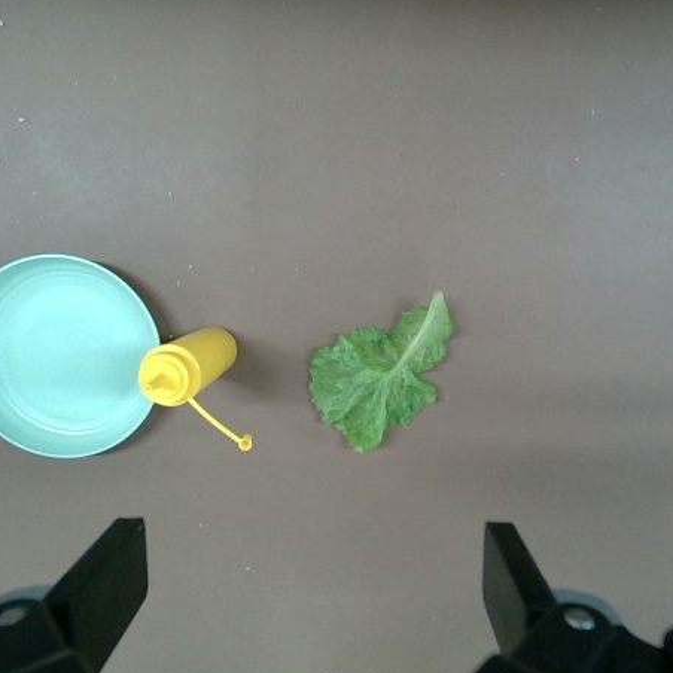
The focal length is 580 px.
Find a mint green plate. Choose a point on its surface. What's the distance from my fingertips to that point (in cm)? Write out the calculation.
Where the fingertips would meet: pixel (320, 535), depth ≈ 16.4 cm
Mint green plate: pixel (54, 331), depth ≈ 56.6 cm
Forward = object depth - fingertip depth = 56.6 - 16.4 = 40.2 cm
Right of the fingertips ≈ -28.9 cm
Down from the fingertips ≈ -5.4 cm
Total distance = √(forward² + right² + down²) = √(40.2² + (-28.9)² + (-5.4)²) = 49.8 cm
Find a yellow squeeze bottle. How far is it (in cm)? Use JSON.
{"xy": [177, 368], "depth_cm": 42.2}
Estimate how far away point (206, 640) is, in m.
0.613
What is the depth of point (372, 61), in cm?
53.8
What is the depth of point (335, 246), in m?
0.561
